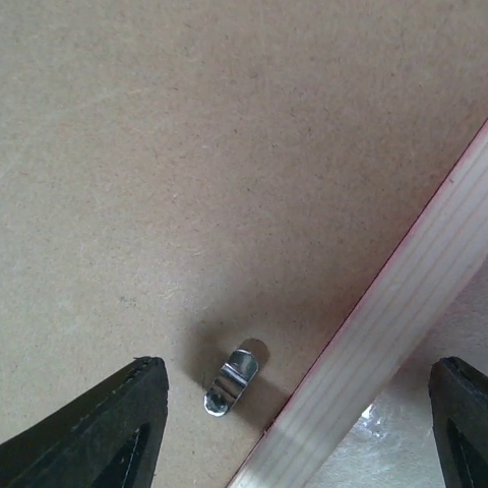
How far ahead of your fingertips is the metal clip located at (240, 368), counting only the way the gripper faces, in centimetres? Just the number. 1.3
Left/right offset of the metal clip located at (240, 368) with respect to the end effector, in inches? left by 0.6
